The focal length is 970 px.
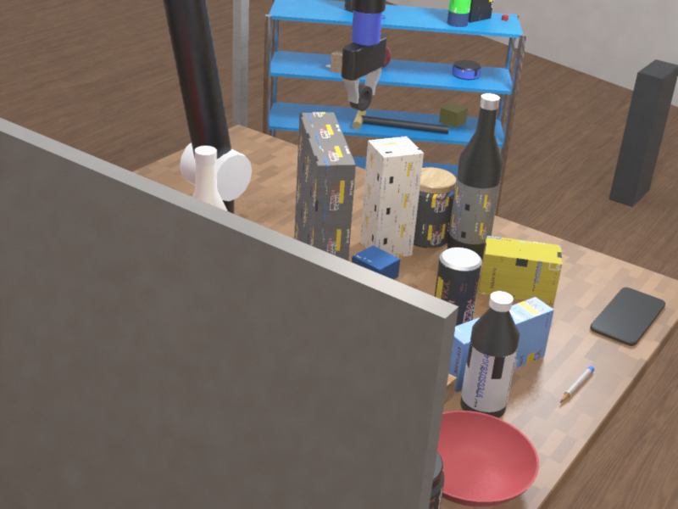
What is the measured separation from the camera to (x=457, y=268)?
4.864 ft

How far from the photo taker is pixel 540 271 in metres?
1.60

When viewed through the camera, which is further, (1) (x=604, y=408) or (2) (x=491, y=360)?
(1) (x=604, y=408)

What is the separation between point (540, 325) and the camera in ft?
4.78

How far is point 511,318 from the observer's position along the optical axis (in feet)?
4.29

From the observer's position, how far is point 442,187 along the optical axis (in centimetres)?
170.8

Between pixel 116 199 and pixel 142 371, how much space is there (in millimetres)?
184

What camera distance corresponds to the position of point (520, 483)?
1.23 metres

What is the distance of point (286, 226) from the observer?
1.81 meters

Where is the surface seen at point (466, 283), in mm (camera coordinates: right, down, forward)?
(197, 45, 1495)

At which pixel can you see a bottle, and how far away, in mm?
(491, 359), 1310 mm

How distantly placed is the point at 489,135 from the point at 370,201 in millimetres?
235

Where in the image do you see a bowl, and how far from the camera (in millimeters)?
[484, 459], 1287 millimeters

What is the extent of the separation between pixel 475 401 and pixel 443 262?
0.793 feet

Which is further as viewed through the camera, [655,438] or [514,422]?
[655,438]

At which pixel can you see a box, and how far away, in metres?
(391, 195), 1.661 metres

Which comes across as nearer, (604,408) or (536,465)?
(536,465)

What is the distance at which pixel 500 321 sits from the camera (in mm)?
1296

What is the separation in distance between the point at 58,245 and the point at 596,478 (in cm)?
185.5

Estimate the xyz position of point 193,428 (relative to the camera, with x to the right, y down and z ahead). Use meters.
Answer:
(-0.141, 0.168, 0.937)
